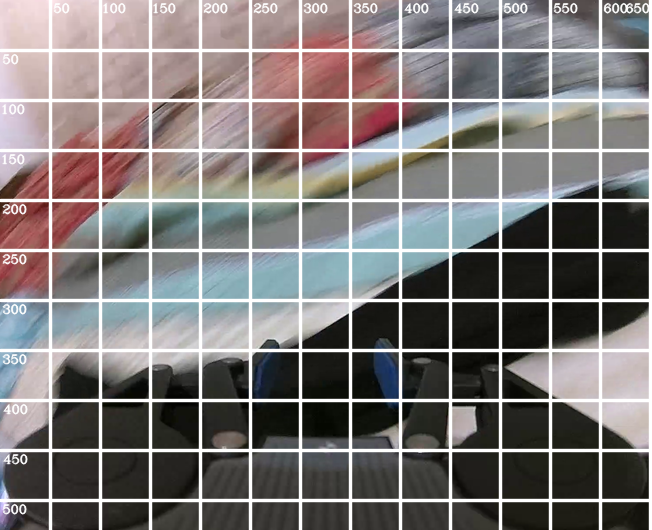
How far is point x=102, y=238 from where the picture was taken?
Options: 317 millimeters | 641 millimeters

641 millimeters

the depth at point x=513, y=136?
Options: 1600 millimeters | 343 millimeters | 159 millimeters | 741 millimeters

343 millimeters

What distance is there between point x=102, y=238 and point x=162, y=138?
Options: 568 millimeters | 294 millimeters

294 millimeters

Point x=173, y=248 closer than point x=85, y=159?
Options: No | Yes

Yes

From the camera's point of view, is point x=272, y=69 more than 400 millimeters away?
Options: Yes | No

Yes

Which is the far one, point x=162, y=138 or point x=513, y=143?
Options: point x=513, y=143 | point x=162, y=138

point x=162, y=138

